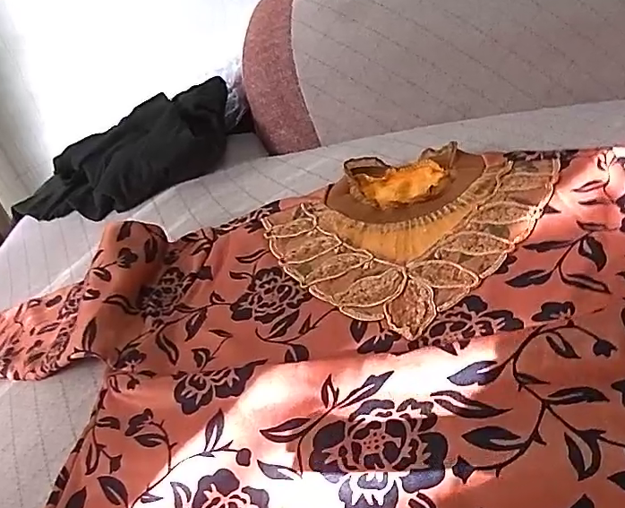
**Question:** Farther one, point (620, 9) or point (604, 240)?
**Answer:** Point (620, 9), I'd say.

**Question:** Farther one, point (550, 78) or point (621, 226)?
**Answer:** Point (550, 78), I'd say.

**Question:** Farther one, point (578, 8) or point (517, 496)?
**Answer:** Point (578, 8), I'd say.

